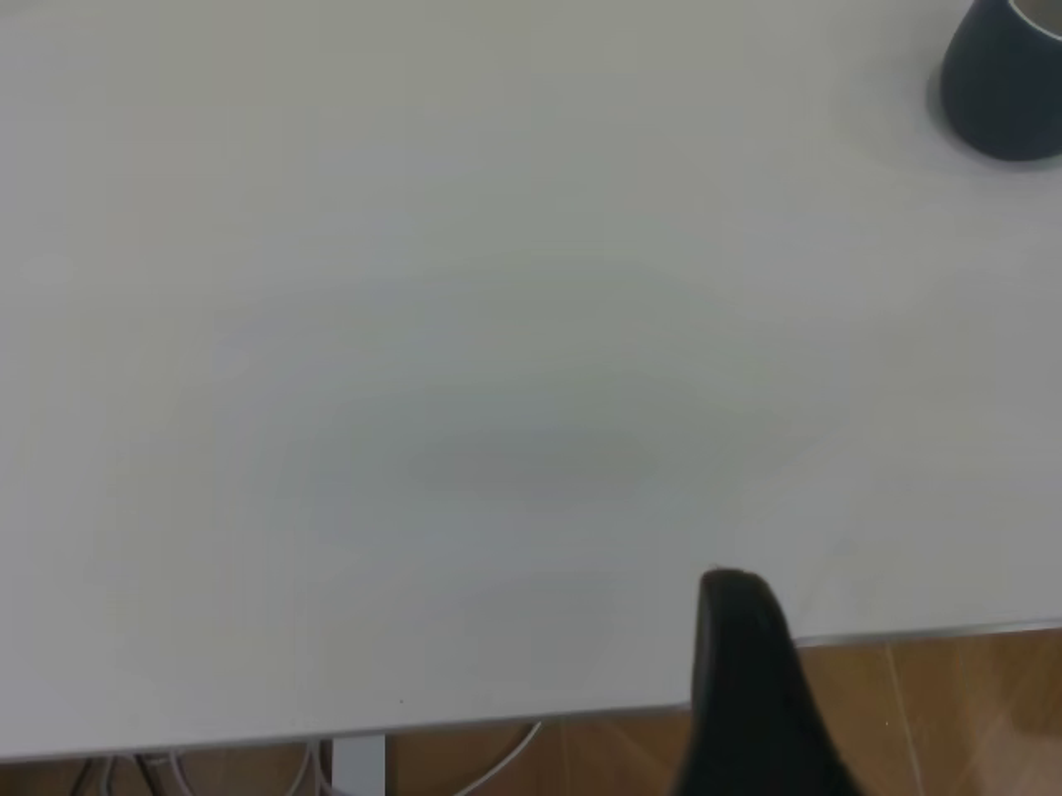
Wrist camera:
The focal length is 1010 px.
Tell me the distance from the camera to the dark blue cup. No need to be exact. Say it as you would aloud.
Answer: fifty-two centimetres
